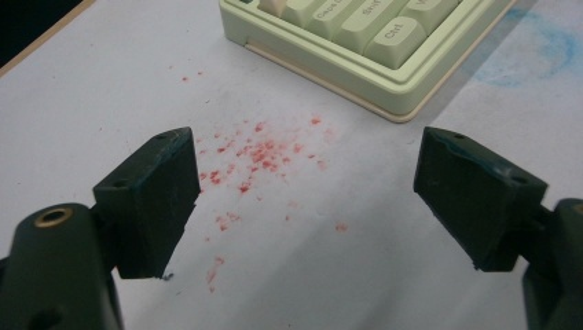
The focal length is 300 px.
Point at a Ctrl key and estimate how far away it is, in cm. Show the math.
Pixel: (399, 37)
Opposite edges: (382, 29), (408, 56)
Apparent span = √((408 - 382)² + (56 - 29)²) = 37 px
Real span ≈ 1.7 cm
Depth = focal length · real span / apparent span = 300 · 1.7 / 37 = 13.8 cm
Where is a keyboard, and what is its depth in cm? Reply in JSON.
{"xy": [381, 50], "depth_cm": 12.8}
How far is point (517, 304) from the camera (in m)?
0.094
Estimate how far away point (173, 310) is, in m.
0.129
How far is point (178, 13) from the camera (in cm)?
26.1
